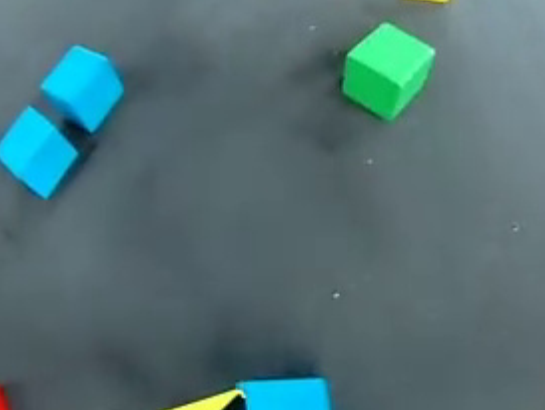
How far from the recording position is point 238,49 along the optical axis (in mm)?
228

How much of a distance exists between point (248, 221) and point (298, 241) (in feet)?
0.080

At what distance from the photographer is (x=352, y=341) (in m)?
0.161

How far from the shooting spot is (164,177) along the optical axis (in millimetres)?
201

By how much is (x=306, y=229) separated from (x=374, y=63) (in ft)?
0.261

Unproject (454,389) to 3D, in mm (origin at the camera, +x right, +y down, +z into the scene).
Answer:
(71, 75, 147)

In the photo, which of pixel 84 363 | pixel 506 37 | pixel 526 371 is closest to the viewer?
pixel 526 371

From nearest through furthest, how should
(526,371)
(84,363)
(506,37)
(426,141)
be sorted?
(526,371)
(84,363)
(426,141)
(506,37)

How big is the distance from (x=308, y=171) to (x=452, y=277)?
0.263ft

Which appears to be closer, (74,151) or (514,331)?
(514,331)

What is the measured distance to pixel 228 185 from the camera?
0.195 m

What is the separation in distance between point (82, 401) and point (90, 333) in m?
0.031

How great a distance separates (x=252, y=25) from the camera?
0.235m

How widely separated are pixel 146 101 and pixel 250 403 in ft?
0.537

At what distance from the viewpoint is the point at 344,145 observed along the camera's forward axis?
196 mm

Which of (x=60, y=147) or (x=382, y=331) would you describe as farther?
(x=60, y=147)

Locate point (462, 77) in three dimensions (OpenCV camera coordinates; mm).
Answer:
(99, -73, 206)

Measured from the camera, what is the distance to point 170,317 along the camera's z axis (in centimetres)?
17.5

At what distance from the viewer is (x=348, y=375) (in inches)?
6.15

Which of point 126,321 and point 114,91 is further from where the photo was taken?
point 114,91

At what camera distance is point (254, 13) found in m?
0.239

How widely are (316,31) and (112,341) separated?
19.1 cm

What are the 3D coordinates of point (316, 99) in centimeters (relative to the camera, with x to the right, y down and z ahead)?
(2.0, -5.3, 20.8)
